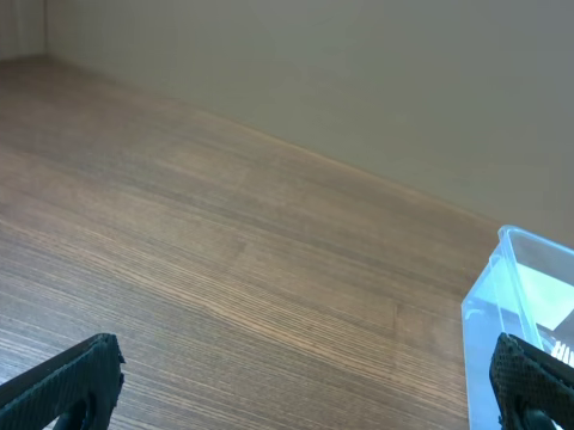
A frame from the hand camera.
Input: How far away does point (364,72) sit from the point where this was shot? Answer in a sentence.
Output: Along the camera's viewing axis, point (364,72) is 54.4 centimeters out.
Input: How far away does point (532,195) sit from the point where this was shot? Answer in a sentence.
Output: Along the camera's viewing axis, point (532,195) is 56.8 centimeters out.
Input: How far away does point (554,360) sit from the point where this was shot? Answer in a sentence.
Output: Along the camera's viewing axis, point (554,360) is 7.3 centimeters out.
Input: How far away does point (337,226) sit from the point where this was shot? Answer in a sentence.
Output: Along the camera's viewing axis, point (337,226) is 46.9 centimeters out.
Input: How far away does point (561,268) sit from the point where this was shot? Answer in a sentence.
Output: Along the camera's viewing axis, point (561,268) is 36.2 centimeters out.
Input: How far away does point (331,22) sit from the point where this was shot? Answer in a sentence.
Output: Along the camera's viewing axis, point (331,22) is 52.3 centimeters out.
